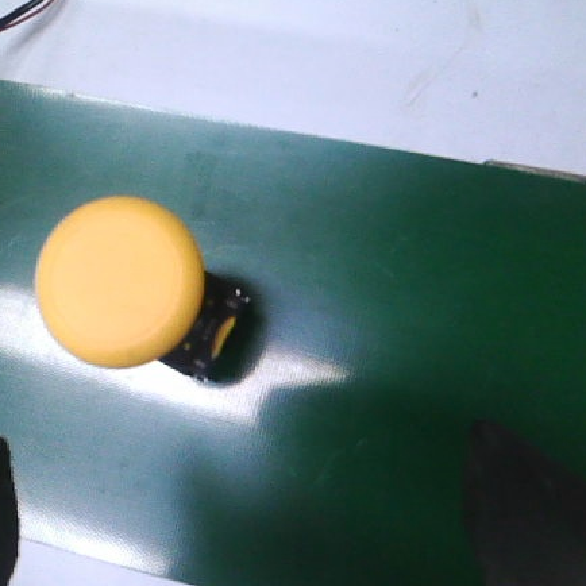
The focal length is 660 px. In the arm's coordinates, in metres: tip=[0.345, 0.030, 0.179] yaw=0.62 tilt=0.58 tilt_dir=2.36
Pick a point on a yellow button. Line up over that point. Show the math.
Yellow button: pixel (118, 280)
Going straight down, the gripper lands at: (282, 466)
Offset right in the picture: about -0.029 m
Offset up in the picture: about 0.042 m
Picture right, in the arm's axes = (cos(yaw), sin(yaw)) = (cos(0.62), sin(0.62)) = (0.814, 0.581)
Picture up, in the arm's axes = (-sin(yaw), cos(yaw)) = (-0.581, 0.814)
Move = offset right * picture right + offset up * picture up = -0.029 * (0.814, 0.581) + 0.042 * (-0.581, 0.814) = (-0.048, 0.017) m
Goal = tip + move = (0.345, 0.030) + (-0.048, 0.017) = (0.297, 0.047) m
Distance to move = sqrt((-0.048)^2 + 0.017^2) = 0.051 m
Lined up already (within 0.02 m)? 0.051 >= 0.02, so no
